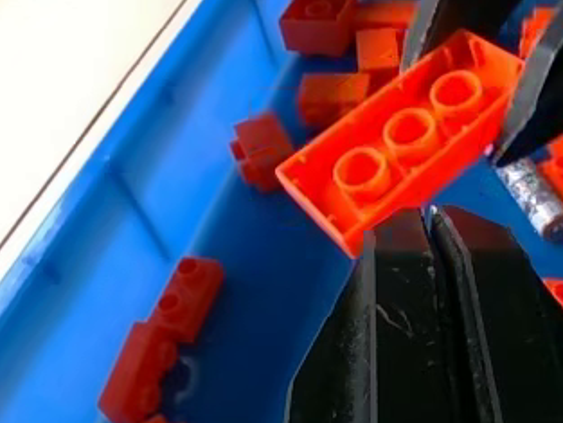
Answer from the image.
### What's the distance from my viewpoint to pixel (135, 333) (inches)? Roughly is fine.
10 inches

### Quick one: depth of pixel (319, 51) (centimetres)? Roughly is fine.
33 centimetres

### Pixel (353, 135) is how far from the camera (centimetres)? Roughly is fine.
16 centimetres

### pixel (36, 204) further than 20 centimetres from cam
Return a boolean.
True

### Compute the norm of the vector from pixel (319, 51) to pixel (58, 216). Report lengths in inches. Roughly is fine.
6 inches

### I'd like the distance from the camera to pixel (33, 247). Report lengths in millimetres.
213 millimetres

